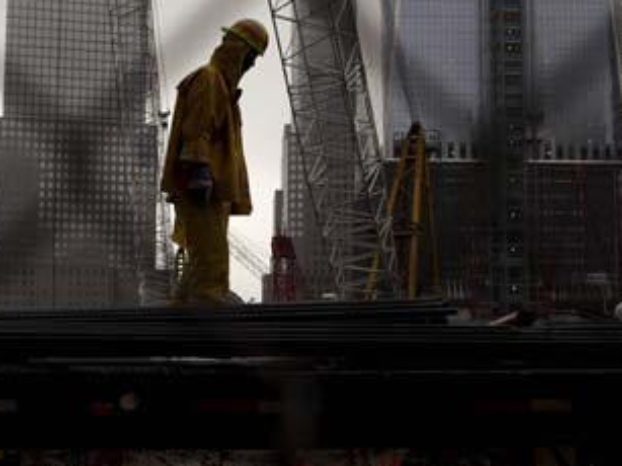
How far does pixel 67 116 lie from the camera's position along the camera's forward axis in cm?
291

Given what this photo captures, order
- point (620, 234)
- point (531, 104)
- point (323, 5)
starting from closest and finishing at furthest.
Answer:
point (531, 104), point (620, 234), point (323, 5)

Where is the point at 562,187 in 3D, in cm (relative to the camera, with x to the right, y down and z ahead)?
(117, -21, 439)

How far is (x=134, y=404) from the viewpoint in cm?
302

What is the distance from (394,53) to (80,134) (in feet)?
4.66

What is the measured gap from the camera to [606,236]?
5908 millimetres

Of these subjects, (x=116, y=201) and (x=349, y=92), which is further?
(x=349, y=92)

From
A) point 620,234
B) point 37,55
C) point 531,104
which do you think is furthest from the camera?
point 620,234

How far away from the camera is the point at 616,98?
3438 mm

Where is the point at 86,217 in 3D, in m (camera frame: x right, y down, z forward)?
(-0.79, -0.06, 3.03)

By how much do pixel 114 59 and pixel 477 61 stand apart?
1.46 meters

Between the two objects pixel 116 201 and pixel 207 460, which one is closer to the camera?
pixel 116 201

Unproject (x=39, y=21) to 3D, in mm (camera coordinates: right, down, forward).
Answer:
(-950, -742, 3031)

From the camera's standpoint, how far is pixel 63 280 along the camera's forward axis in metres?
3.25

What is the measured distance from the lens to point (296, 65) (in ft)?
89.3

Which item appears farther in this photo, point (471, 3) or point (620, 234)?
point (620, 234)

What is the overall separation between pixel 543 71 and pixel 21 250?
207cm

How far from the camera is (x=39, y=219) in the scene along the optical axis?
2.91m

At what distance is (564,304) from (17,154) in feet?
11.6

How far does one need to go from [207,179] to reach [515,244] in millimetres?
1637

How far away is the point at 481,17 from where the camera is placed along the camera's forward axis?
374 cm

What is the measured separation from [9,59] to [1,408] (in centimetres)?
120

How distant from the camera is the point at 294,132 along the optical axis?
27986mm
